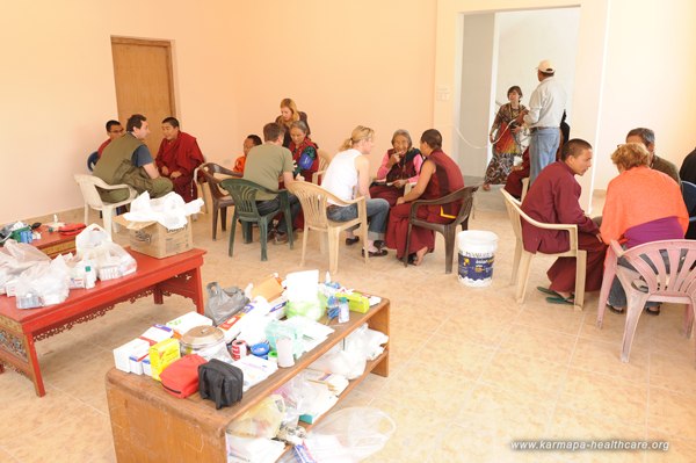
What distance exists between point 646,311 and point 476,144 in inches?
201

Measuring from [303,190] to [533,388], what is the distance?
2.23 meters

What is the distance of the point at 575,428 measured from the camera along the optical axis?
230cm

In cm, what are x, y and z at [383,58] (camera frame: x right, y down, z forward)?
(43, -209, 650)

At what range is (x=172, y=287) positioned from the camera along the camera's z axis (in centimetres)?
343

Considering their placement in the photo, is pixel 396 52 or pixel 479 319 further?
pixel 396 52

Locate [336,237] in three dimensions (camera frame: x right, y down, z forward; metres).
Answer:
(-0.08, 0.04, 4.12)

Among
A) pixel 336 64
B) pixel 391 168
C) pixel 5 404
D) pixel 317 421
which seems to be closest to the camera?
pixel 317 421

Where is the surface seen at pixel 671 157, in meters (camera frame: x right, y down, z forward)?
(3.73, -0.86, 6.21)

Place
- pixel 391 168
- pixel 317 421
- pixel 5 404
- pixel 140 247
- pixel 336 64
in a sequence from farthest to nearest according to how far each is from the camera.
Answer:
pixel 336 64 > pixel 391 168 > pixel 140 247 > pixel 5 404 > pixel 317 421

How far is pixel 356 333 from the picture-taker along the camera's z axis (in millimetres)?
2600

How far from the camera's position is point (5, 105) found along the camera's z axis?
525cm

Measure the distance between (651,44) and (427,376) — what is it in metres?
5.31

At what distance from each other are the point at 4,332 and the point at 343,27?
5.31m

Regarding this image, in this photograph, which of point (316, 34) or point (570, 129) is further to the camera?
point (316, 34)

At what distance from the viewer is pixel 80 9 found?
18.8 feet

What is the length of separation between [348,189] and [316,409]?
233 centimetres

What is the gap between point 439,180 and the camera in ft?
13.3

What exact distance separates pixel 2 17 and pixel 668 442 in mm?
6132

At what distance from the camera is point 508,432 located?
2.28 m

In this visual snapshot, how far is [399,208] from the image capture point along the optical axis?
431 centimetres

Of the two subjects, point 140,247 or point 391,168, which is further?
point 391,168

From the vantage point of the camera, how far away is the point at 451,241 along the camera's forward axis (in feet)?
13.5
